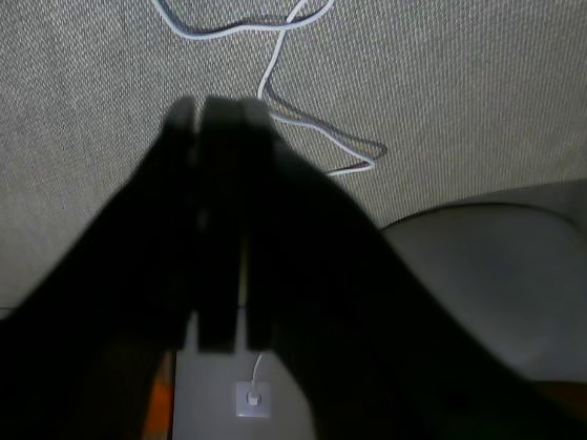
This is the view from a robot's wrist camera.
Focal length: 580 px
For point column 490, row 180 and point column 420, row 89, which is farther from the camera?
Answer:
point column 490, row 180
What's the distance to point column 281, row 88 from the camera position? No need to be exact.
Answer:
76 cm
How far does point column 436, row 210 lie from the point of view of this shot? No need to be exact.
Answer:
103 cm
